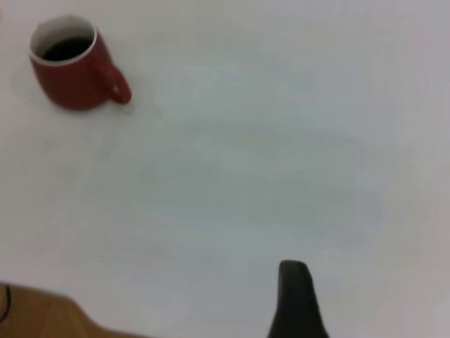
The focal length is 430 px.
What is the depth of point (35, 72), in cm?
53.1
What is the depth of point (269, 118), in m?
0.575
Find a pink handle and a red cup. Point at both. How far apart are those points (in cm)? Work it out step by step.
Pink handle: pixel (119, 91), depth: about 54.0 cm
Red cup: pixel (79, 82), depth: about 52.5 cm
Difference in the image plane: about 4.6 cm
Depth difference = 54.0 - 52.5 = 1.5 cm
Distance = sqrt(difference in the image plane^2 + depth difference^2) = sqrt(4.6^2 + 1.5^2) = 4.8 cm
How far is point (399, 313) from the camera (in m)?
0.462
